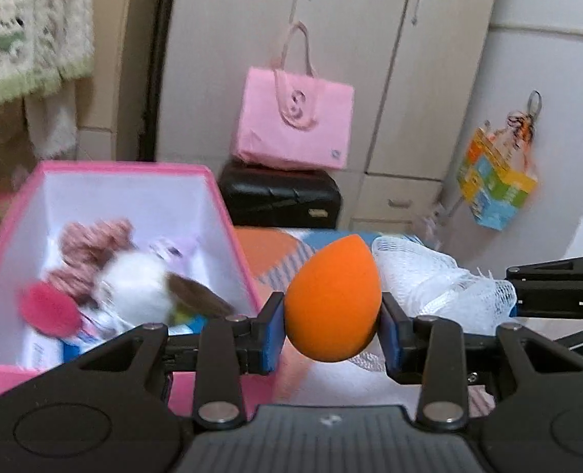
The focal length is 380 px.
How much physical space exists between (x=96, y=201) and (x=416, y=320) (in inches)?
15.73

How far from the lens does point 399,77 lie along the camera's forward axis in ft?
3.717

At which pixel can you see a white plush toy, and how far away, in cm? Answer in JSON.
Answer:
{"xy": [135, 288], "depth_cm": 29.9}

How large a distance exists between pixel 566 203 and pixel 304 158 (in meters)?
0.728

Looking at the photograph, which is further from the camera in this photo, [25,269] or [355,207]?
[355,207]

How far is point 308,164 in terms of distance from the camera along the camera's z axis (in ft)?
3.467

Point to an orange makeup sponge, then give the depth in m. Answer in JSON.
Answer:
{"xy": [333, 301], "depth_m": 0.124}

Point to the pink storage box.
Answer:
(204, 246)

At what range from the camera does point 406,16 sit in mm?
1025

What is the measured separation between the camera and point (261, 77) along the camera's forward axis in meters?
0.999

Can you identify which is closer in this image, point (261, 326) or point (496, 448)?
point (496, 448)

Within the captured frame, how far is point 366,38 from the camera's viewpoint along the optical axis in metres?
1.046

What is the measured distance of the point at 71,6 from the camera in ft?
2.570

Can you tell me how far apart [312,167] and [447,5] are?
725 millimetres

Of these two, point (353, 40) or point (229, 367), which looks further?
point (353, 40)

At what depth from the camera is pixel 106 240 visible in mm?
319

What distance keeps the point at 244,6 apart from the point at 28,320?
979 mm

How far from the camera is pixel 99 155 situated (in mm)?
1186

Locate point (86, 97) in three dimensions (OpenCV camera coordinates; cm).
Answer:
(-68.6, -44.0, 107.0)

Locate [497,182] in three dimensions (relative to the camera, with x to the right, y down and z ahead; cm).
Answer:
(56.7, -14.5, 94.5)

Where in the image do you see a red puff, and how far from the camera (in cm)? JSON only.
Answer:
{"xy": [48, 312], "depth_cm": 28.3}
